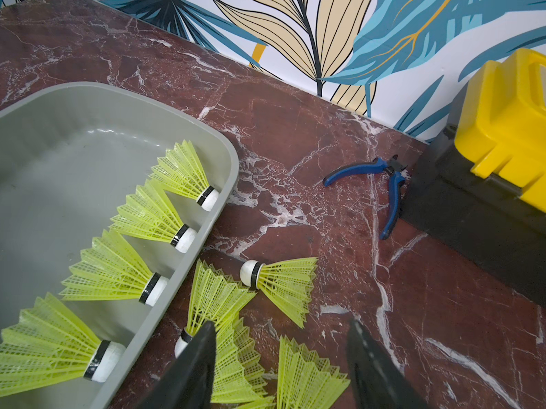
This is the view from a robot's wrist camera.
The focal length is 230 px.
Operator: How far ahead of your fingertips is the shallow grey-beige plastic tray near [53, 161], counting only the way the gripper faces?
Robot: 216 millimeters
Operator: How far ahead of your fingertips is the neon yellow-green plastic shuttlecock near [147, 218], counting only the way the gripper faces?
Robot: 134 millimeters
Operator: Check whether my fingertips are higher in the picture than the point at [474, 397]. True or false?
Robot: True
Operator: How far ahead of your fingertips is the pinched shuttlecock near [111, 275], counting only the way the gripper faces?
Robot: 88 millimeters
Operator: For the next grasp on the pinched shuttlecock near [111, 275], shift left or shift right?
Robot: Left
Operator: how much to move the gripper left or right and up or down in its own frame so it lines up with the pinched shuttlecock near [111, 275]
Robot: Left: 148 millimeters, down: 55 millimeters
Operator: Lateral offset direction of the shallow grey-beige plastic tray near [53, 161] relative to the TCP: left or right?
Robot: Left
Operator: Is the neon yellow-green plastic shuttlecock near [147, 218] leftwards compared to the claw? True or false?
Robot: True
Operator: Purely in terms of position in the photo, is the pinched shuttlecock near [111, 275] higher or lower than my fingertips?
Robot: Higher
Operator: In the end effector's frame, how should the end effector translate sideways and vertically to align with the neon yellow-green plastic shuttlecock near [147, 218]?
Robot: Left: 133 millimeters, down: 29 millimeters
